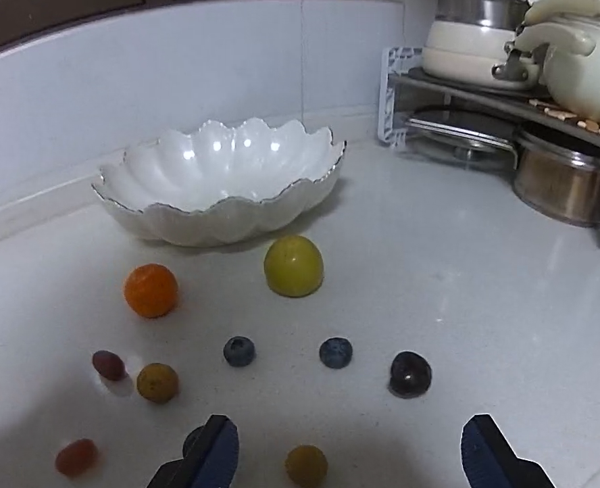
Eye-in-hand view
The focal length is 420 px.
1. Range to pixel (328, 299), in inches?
13.2 in
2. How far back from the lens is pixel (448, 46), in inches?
19.7 in
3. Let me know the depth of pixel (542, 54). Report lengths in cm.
44.3 cm
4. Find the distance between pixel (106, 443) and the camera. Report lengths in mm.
222 mm
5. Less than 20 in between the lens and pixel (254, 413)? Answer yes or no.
yes
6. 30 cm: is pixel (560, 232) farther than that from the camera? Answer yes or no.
yes
